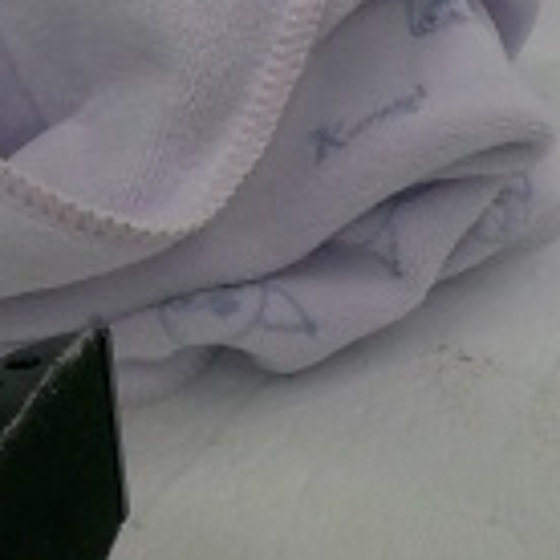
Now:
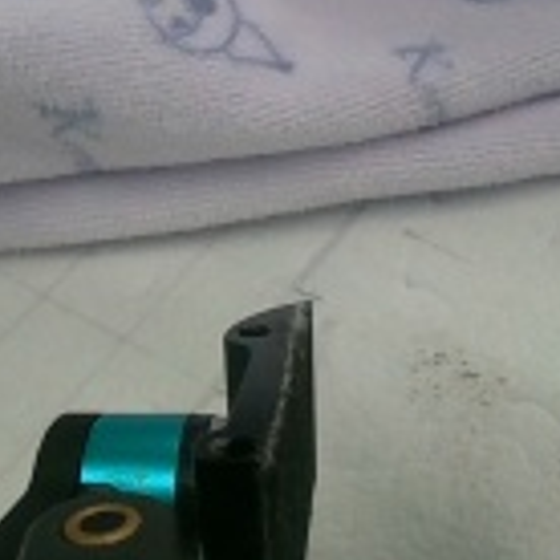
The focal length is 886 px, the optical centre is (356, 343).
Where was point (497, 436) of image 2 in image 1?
[494, 389]
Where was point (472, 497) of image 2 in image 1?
[476, 426]
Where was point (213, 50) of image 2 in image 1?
moved
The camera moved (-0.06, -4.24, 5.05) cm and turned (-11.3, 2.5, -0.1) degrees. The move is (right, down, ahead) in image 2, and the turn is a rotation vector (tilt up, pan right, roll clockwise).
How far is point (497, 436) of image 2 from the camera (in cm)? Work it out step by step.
Same point in image 1: (494, 389)
Lens distortion: small
Without the rotation = (494, 389) rotated by (11.3, -2.5, 0.1) degrees = (456, 214)
Disparity in y = 214 - 436 = -222 px
Pixels from centre = 214 - 343 = -129 px
Depth = (focal length * move down - pixels from centre * move ahead) / disparity = (886 * (-4.24) - (-129) * 5.05) / (-222) = (-3756.64 - (-651.45)) / (-222) = -3105.19 / (-222) = 14.0 cm
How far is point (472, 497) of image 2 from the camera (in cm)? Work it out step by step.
Same point in image 1: (476, 426)
Lens distortion: small
Without the rotation = (476, 426) rotated by (11.3, -2.5, 0.1) degrees = (437, 251)
Disparity in y = 251 - 497 = -246 px
Pixels from centre = 251 - 343 = -92 px
Depth = (focal length * move down - pixels from centre * move ahead) / disparity = (886 * (-4.24) - (-92) * 5.05) / (-246) = (-3756.64 - (-464.6)) / (-246) = -3292.04 / (-246) = 13.4 cm
